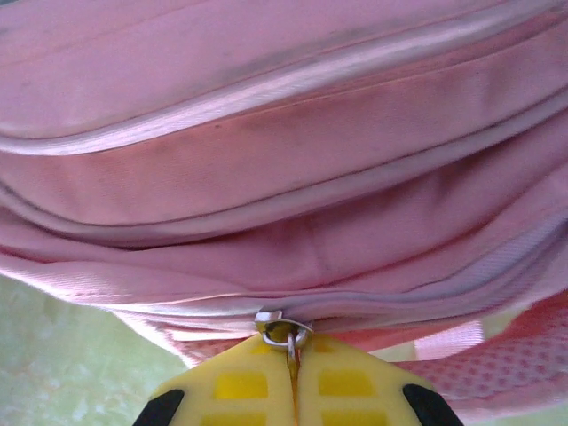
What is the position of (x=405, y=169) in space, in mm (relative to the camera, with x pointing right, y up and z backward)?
(31, 11, -90)

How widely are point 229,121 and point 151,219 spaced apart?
37 mm

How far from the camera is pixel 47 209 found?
0.106 m

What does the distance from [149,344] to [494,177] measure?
0.188m

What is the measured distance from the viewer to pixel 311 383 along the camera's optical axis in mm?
65

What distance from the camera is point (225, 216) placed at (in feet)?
0.325

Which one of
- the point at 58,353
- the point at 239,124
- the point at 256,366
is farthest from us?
the point at 58,353

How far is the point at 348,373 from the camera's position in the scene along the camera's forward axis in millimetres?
70

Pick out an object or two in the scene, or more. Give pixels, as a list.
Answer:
- pink bag (284, 177)

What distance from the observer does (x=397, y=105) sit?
0.091 metres

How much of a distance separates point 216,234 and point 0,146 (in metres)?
0.068

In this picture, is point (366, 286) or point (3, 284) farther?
point (3, 284)

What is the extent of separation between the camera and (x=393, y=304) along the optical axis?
8.0 centimetres

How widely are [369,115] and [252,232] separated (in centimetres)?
4.5

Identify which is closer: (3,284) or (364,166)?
(364,166)

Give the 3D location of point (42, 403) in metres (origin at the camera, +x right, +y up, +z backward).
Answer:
(-0.151, -0.117, -0.211)

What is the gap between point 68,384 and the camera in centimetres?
20.7

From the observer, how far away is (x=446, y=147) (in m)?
0.089
